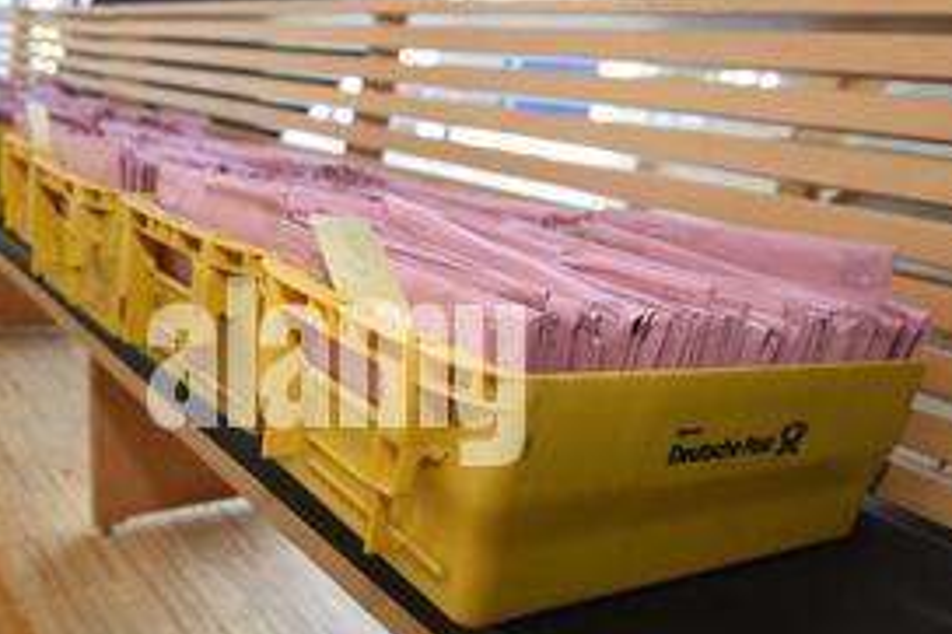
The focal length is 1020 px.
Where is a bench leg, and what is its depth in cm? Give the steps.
Pixel: (141, 460)
Edges: (92, 366), (180, 506)
Size in the image = √((180 − 92)² + (506 − 366)²) = 165 px
True size ≈ 33.1 cm
Depth = focal length × true size / size in the image = 1020 × 33.1 / 165 = 204.6 cm
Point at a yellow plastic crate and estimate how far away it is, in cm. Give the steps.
Pixel: (593, 471)
Edges: (271, 457), (880, 471)
Size in the image = √((880 − 271)² + (471 − 457)²) = 609 px
True size ≈ 48.3 cm
Depth = focal length × true size / size in the image = 1020 × 48.3 / 609 = 80.9 cm
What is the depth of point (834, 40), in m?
1.181
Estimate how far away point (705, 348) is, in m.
0.811
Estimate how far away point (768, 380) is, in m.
0.812
